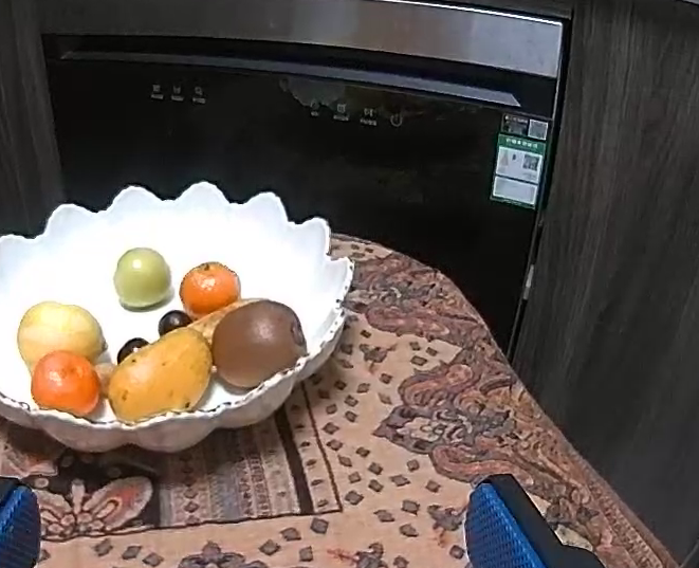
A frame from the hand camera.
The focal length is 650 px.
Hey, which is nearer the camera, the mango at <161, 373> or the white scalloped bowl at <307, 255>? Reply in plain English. In the depth comparison of the mango at <161, 373> and the white scalloped bowl at <307, 255>, the closer one is the mango.
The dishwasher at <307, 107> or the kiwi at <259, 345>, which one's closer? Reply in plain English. Of the kiwi at <259, 345> and the dishwasher at <307, 107>, the lower depth value goes to the kiwi.
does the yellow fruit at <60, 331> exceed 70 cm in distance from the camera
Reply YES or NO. NO
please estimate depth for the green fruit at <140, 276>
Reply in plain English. Looking through the camera, the green fruit at <140, 276> is about 48.8 cm away.
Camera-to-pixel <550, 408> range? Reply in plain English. The z-distance from the camera to pixel <550, 408> is 70.5 cm.
